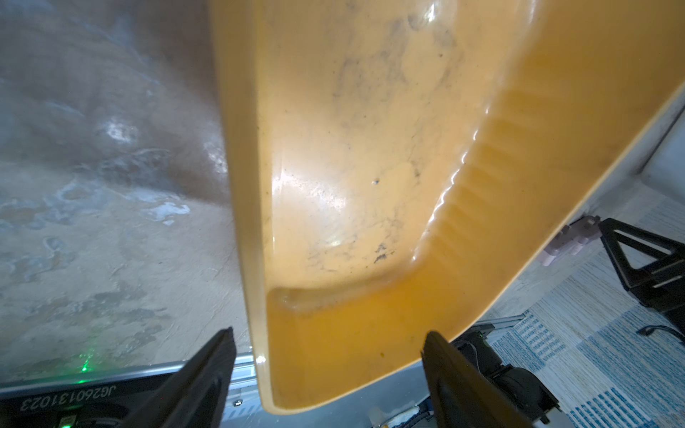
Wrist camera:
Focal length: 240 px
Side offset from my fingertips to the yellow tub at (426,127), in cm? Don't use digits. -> right five centimetres
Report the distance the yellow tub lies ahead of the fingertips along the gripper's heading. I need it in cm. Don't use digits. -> eight centimetres
